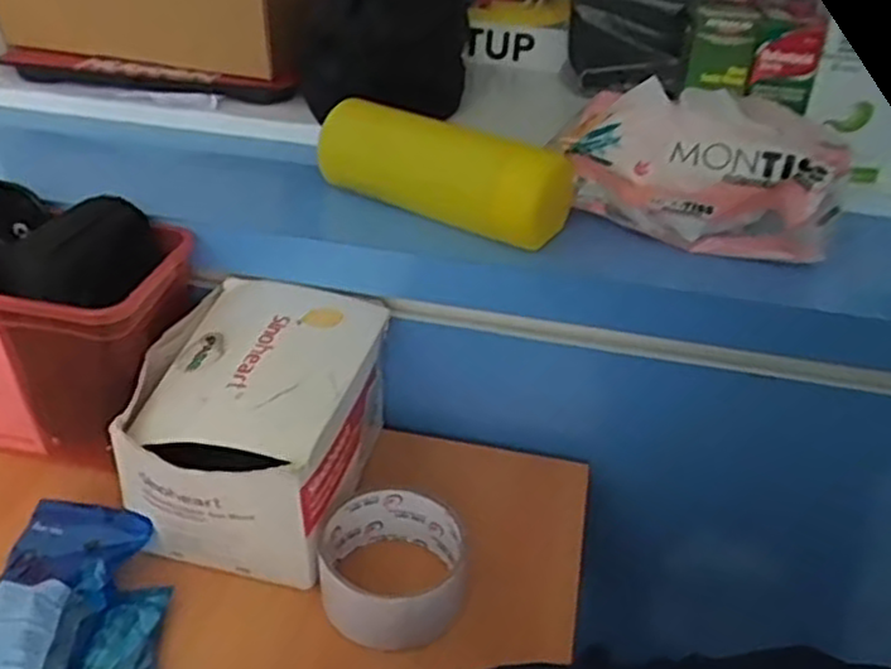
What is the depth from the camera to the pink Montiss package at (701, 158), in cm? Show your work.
Opposite edges: (552, 144), (840, 208)
True size parallel to the image plane ≈ 19.6 cm
Size in the image = √((840 - 552)² + (208 - 144)²) = 295 px
Focal length ≈ 820 px
Depth = focal length × true size / size in the image = 820 × 19.6 / 295 = 54.5 cm
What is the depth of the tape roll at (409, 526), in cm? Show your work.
Opposite edges: (392, 489), (392, 650)
True size parallel to the image plane ≈ 9.2 cm
Size in the image = 650 - 489 = 161 px
Depth = focal length × true size / size in the image = 820 × 9.2 / 161 = 46.9 cm
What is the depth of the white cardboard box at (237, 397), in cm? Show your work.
Opposite edges: (282, 281), (214, 569)
True size parallel to the image plane ≈ 18.4 cm
Size in the image = √((282 - 214)² + (569 - 281)²) = 296 px
Depth = focal length × true size / size in the image = 820 × 18.4 / 296 = 51.0 cm
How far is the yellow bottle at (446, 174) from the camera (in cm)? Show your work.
Opposite edges: (318, 135), (572, 207)
True size parallel to the image plane ≈ 18.2 cm
Size in the image = √((572 - 318)² + (207 - 135)²) = 264 px
Depth = focal length × true size / size in the image = 820 × 18.2 / 264 = 56.5 cm
